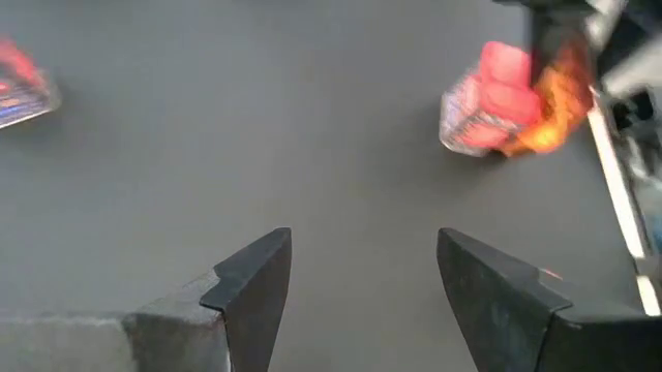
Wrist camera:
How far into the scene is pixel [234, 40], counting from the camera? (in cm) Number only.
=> 34
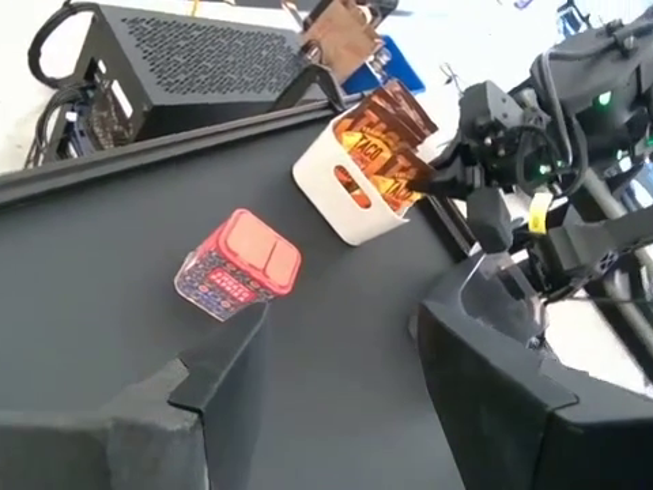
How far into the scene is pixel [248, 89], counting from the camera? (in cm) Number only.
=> 101
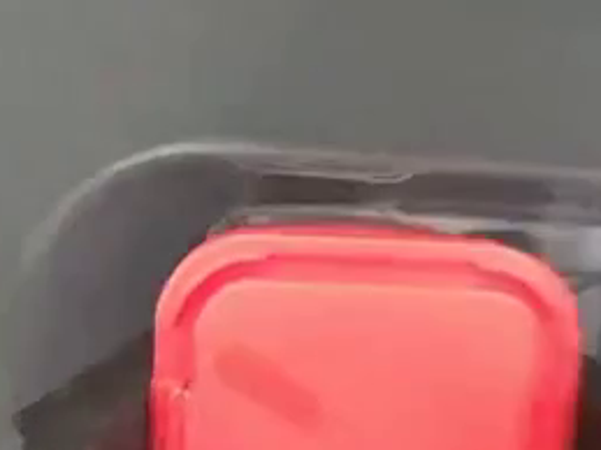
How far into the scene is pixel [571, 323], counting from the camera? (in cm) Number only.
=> 9
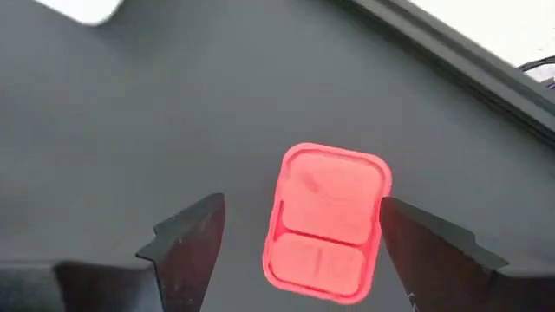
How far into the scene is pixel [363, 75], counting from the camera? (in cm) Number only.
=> 20
